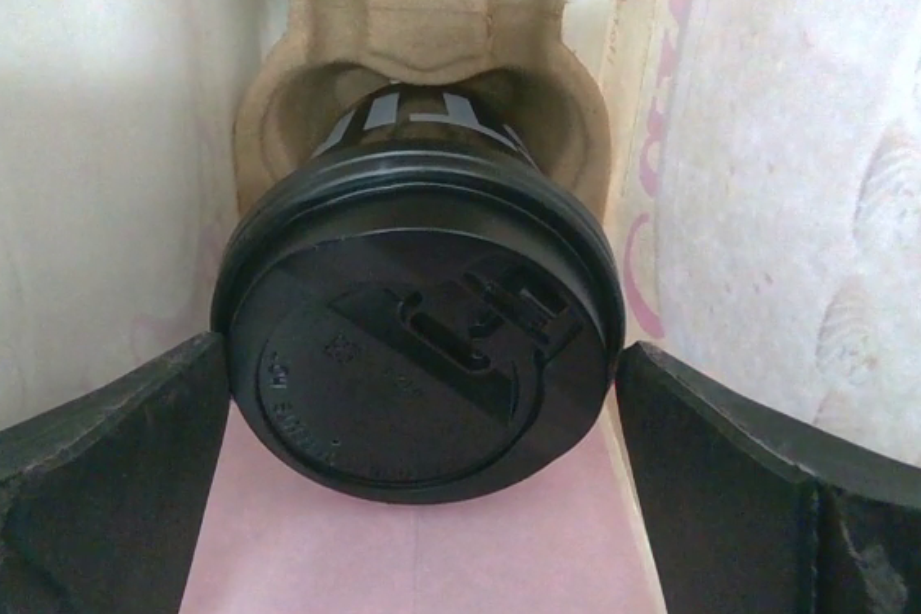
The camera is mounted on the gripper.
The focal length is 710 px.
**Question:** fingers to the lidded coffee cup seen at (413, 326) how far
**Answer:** Approx. 0.7in

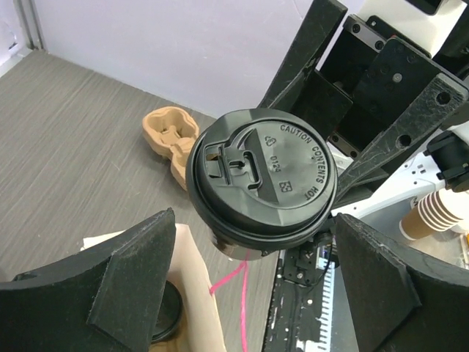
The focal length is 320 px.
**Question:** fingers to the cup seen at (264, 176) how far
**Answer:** Approx. 1.2in

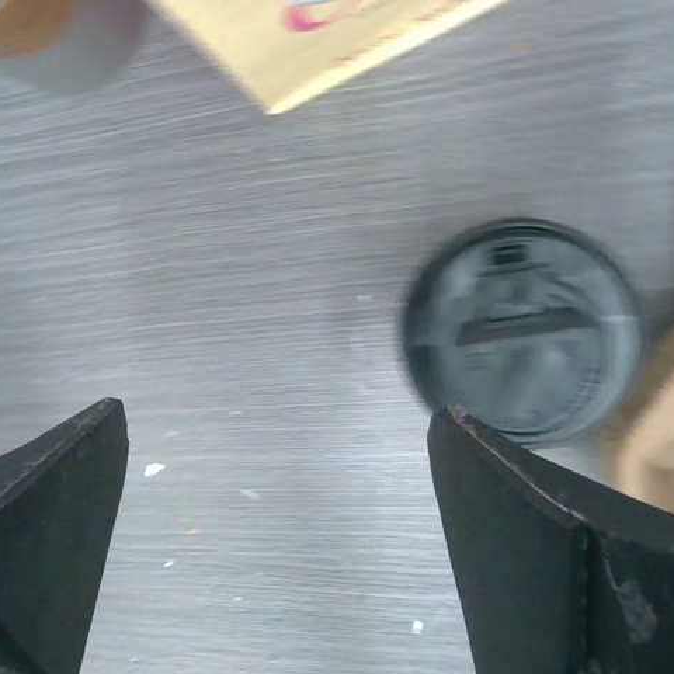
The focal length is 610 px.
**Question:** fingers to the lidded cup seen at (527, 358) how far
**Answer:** Approx. 4.7in

